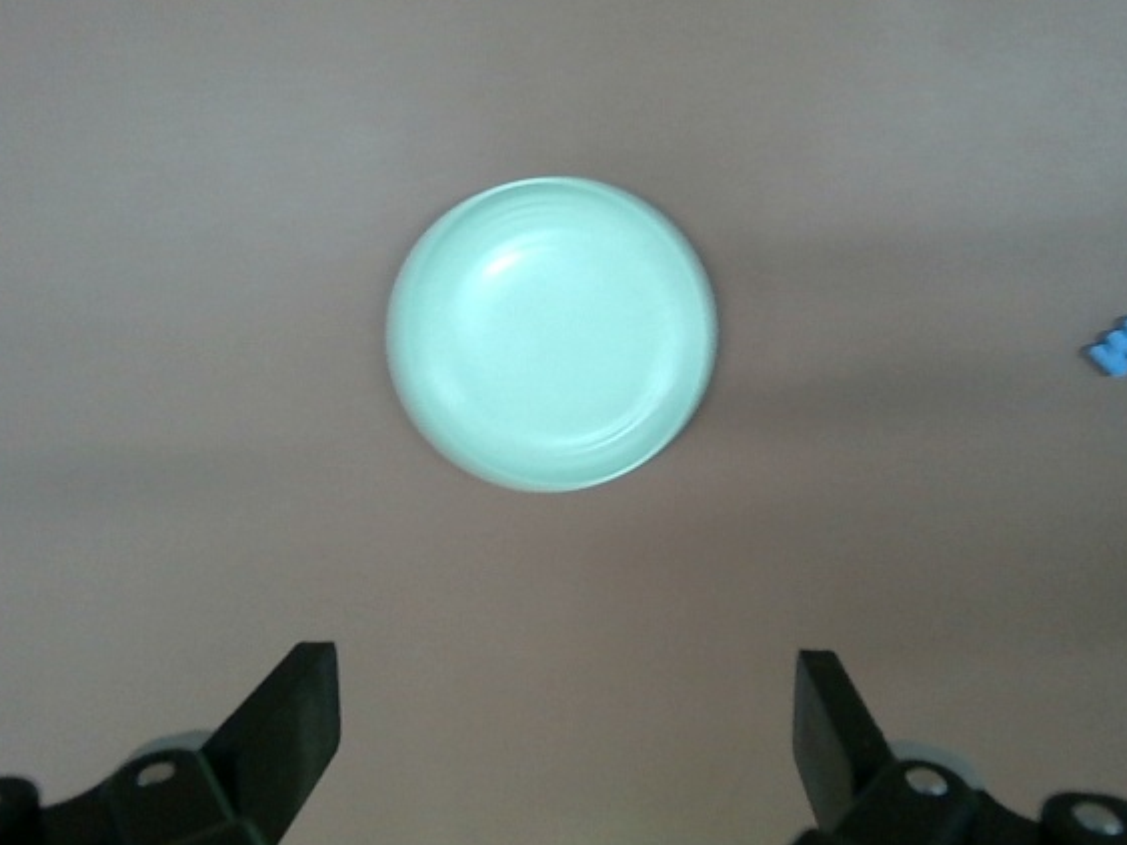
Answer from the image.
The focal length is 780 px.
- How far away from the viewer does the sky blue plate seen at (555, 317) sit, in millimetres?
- around 506 millimetres
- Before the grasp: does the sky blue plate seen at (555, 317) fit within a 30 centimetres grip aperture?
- yes
